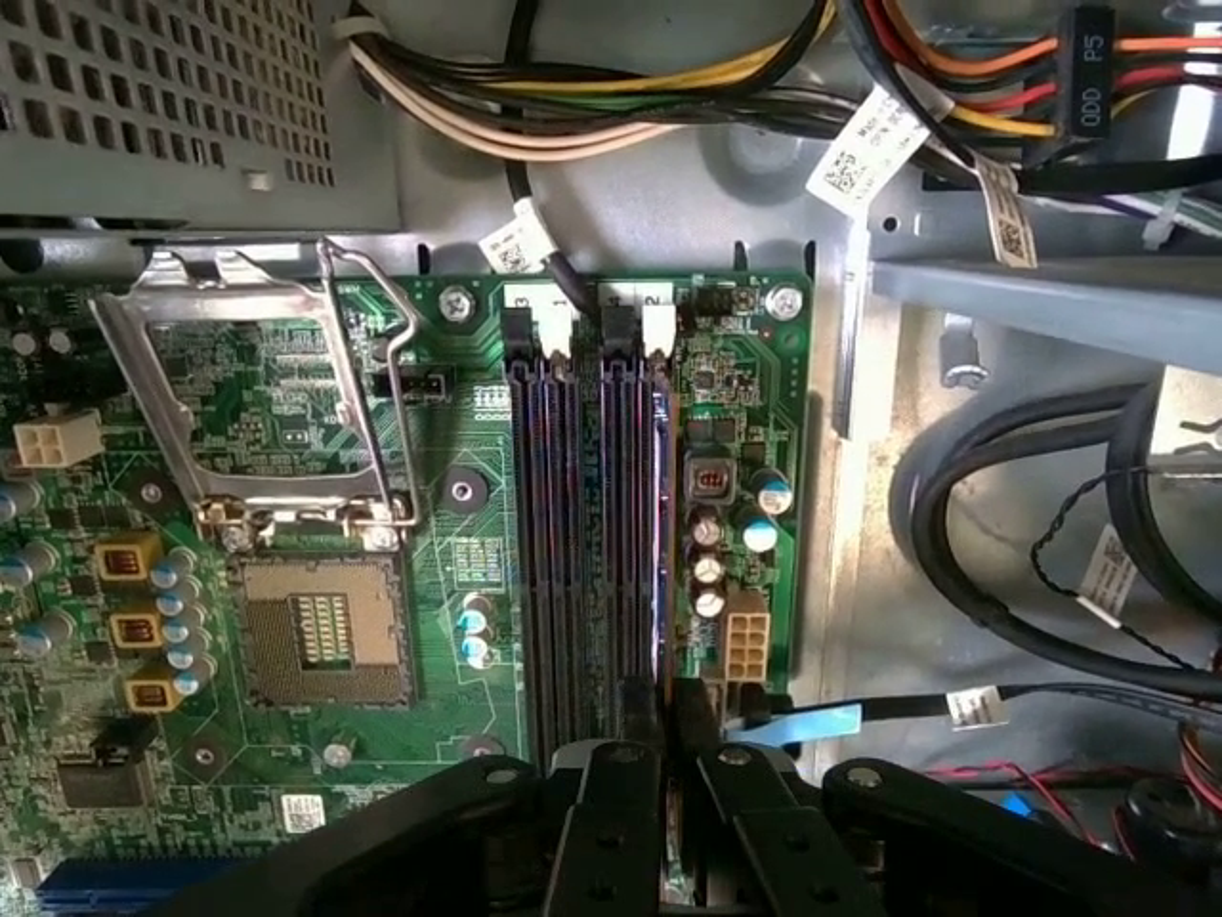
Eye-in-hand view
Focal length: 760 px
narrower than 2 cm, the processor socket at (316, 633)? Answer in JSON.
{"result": false}
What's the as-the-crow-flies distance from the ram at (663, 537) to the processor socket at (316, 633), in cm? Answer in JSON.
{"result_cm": 9.3}
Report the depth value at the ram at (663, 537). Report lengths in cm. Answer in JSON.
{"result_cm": 16.7}
